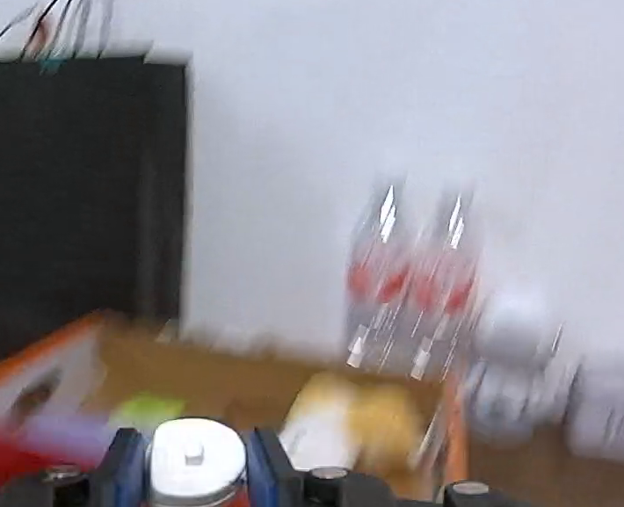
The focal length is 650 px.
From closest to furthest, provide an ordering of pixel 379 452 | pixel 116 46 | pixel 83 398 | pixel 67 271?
pixel 379 452
pixel 83 398
pixel 67 271
pixel 116 46

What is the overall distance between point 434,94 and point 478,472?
0.350 m

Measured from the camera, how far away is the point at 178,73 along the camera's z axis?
62.8 cm

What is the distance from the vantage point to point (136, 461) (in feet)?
0.340

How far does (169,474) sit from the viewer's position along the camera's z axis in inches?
4.27

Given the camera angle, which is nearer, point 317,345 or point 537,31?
point 537,31

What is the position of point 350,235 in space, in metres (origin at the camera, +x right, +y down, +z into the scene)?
(0.039, -0.019, 0.660)

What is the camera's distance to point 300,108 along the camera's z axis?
0.646 meters

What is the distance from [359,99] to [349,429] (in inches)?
12.79

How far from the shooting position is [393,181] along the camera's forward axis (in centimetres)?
60.9

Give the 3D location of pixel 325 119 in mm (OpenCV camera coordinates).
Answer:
(16, -134, 643)

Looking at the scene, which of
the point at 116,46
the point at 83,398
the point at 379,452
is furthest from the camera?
the point at 116,46

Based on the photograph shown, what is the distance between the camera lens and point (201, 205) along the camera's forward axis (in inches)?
26.94

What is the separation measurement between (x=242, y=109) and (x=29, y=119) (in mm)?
215

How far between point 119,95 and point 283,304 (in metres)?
0.273

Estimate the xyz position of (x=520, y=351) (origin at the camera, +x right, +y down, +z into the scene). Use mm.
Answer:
(194, 87, 574)

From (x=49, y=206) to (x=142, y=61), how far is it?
0.554ft

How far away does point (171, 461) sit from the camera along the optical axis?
0.111m

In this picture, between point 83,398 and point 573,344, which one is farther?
point 573,344

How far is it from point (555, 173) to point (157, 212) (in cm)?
38.7

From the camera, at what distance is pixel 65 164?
1.917 feet

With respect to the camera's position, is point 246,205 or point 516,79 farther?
point 246,205

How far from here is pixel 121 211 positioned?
1.895 feet
